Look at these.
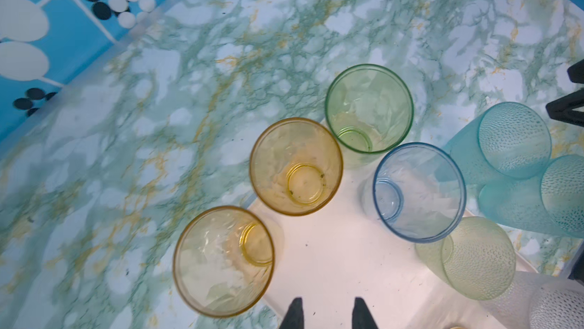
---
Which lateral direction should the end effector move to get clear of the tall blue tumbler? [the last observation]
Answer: left
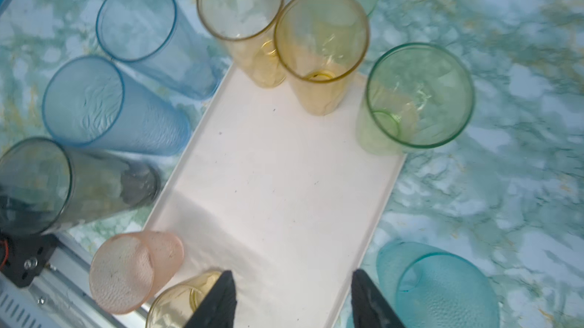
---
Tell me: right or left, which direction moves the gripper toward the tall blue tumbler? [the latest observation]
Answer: left
